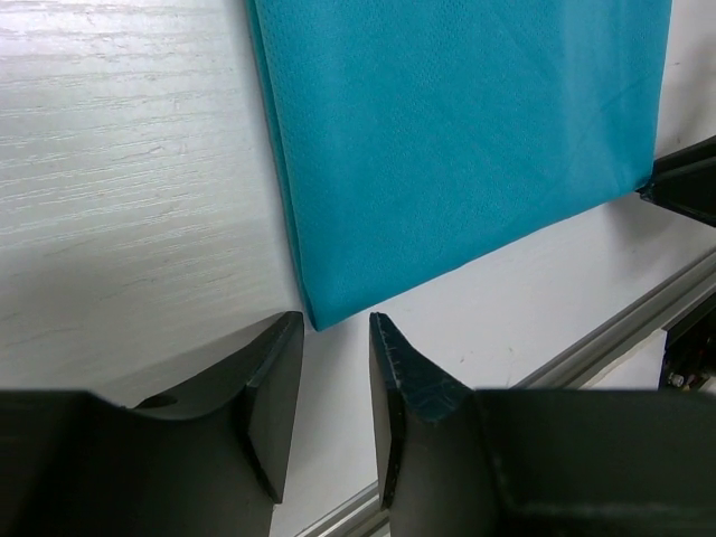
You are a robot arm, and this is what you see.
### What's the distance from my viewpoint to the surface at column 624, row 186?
Approximately 25.7 centimetres

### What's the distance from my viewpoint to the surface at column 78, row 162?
Approximately 10.5 centimetres

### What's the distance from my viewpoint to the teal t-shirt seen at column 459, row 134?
Approximately 17.3 centimetres

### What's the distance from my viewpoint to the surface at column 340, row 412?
Approximately 17.4 centimetres

